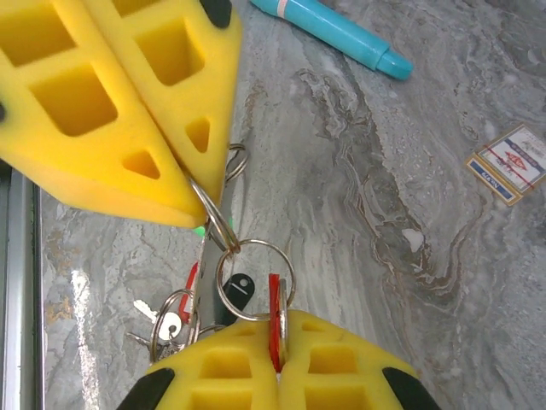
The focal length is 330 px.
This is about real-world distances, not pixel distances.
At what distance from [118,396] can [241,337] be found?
0.185 meters

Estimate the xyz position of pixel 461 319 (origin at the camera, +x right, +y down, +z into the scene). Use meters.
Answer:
(0.146, 0.089, 0.258)

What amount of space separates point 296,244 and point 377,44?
0.833ft

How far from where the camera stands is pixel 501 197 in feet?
1.048

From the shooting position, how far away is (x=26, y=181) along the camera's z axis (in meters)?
0.278

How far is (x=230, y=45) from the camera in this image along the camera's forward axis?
2.64 inches

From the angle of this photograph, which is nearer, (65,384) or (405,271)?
(65,384)

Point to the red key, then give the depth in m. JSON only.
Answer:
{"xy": [274, 316], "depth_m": 0.075}

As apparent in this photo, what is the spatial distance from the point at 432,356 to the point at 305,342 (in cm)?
21.6

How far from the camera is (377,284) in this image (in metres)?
0.265

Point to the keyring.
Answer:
(213, 218)

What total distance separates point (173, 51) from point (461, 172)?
338 millimetres

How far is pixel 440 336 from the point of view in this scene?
250 mm

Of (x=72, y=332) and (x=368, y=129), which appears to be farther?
(x=368, y=129)

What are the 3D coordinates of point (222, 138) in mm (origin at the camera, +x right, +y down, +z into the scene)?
(-10, -13, 67)

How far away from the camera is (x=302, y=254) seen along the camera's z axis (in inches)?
10.64

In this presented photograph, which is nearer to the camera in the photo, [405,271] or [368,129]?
[405,271]

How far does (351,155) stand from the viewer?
1.074ft

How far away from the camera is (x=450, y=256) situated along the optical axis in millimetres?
284
